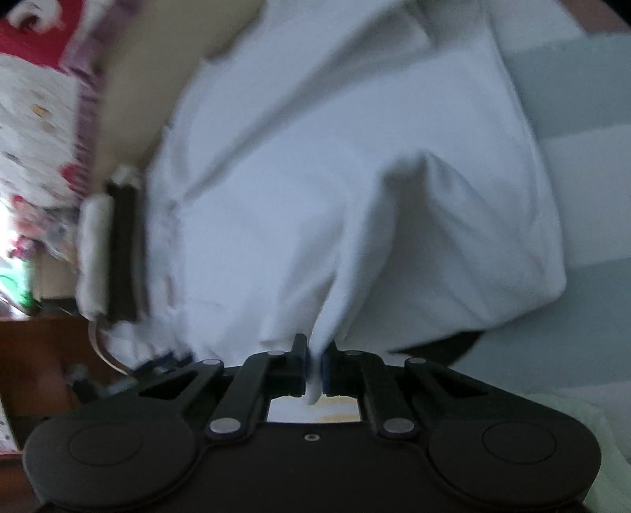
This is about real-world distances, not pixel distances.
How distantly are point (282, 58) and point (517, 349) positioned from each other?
0.973 feet

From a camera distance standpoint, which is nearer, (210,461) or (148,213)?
(210,461)

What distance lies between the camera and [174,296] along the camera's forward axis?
42.9 cm

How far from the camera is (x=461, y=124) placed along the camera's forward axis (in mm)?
127

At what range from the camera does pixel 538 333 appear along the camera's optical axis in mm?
110

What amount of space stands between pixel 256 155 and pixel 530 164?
0.227 meters

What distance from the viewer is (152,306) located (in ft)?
1.760

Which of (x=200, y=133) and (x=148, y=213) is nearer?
(x=200, y=133)

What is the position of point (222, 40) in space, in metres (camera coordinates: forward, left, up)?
(0.325, 0.132, 0.356)

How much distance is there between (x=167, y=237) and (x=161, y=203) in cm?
8.0

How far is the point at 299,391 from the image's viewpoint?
0.311ft

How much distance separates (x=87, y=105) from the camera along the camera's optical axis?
1.173 ft

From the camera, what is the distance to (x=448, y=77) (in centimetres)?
12.7

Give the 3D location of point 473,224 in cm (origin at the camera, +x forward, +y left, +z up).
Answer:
(11.5, -7.4, 2.2)

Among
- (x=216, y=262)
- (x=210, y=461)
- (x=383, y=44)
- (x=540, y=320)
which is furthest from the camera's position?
(x=216, y=262)

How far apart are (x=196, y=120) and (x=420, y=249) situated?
14.74 inches

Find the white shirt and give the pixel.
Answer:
[315,177]

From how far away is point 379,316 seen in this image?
0.150 m
